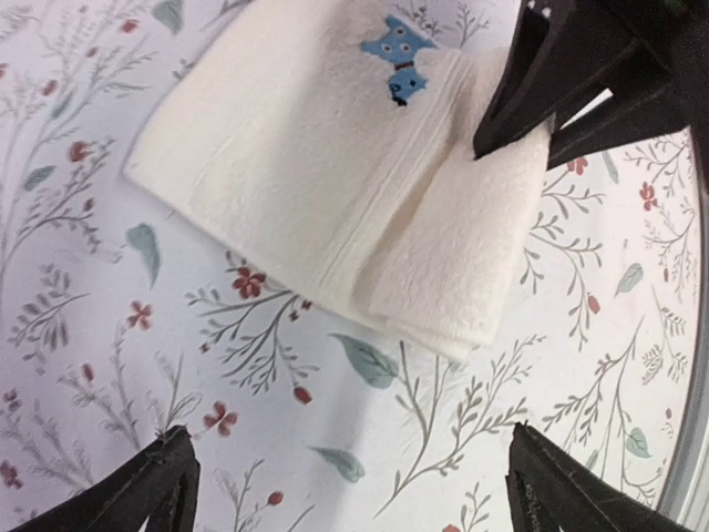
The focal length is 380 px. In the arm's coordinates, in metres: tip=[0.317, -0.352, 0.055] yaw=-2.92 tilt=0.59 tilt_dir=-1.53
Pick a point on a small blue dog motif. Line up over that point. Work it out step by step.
Small blue dog motif: pixel (400, 44)
Spot straight below the gripper: (337, 406)
Gap right in the image: about 0.030 m
Gap up in the image: about 0.164 m
Image right, in the arm's axes = (cos(yaw), sin(yaw)) = (cos(-2.92), sin(-2.92)) = (-0.976, -0.220)
Image up, in the arm's axes = (-sin(yaw), cos(yaw)) = (0.220, -0.976)
Move = gap right * image right + gap up * image up = 0.030 * (-0.976, -0.220) + 0.164 * (0.220, -0.976) = (0.007, -0.167) m
Target = tip + move = (0.317, -0.352) + (0.007, -0.167) = (0.324, -0.519) m
Distance to move = sqrt(0.007^2 + (-0.167)^2) = 0.167 m
Already lined up (within 0.02 m)? 0.167 >= 0.02, so no
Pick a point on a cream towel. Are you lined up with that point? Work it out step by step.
Cream towel: pixel (314, 141)
Spot straight below the gripper: (337, 406)
Gap right in the image: about -0.010 m
Gap up in the image: about 0.111 m
Image right, in the arm's axes = (cos(yaw), sin(yaw)) = (cos(-2.92), sin(-2.92)) = (-0.976, -0.220)
Image up, in the arm's axes = (-sin(yaw), cos(yaw)) = (0.220, -0.976)
Move = gap right * image right + gap up * image up = -0.010 * (-0.976, -0.220) + 0.111 * (0.220, -0.976) = (0.034, -0.106) m
Target = tip + move = (0.317, -0.352) + (0.034, -0.106) = (0.351, -0.458) m
Distance to move = sqrt(0.034^2 + (-0.106)^2) = 0.111 m
Lined up (within 0.02 m)? 0.111 >= 0.02, so no
